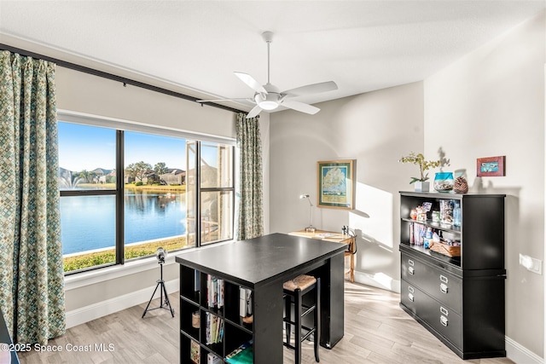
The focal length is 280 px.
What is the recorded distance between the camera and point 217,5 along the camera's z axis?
196 cm

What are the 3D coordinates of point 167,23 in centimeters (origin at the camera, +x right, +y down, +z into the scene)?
(-82, -123, 218)

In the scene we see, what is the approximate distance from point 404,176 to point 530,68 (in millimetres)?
1587

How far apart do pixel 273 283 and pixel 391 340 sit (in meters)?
1.53

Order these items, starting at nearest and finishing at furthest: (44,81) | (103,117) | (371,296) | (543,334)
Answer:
(543,334)
(44,81)
(103,117)
(371,296)

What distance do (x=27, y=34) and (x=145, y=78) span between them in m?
1.07

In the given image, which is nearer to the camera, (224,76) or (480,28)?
(480,28)

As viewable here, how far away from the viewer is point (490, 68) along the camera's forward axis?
8.13 feet

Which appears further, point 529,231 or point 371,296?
point 371,296

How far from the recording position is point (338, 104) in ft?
13.5

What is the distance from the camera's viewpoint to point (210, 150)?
14.2 ft

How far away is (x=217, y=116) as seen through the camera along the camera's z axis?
409 cm

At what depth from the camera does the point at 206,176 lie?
426 cm

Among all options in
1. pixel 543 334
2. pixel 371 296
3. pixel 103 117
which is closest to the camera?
pixel 543 334

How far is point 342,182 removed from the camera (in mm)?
4066

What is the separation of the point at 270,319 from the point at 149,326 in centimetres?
168

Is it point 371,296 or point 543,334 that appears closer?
point 543,334

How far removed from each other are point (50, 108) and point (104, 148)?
71 centimetres

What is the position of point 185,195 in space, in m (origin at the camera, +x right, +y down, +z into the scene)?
(-1.27, 0.20, 4.07)

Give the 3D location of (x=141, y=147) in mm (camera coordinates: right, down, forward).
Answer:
(-1686, -447, 3588)

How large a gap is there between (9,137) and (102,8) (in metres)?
1.29

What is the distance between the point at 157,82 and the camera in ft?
11.0

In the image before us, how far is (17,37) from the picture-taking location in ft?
7.74
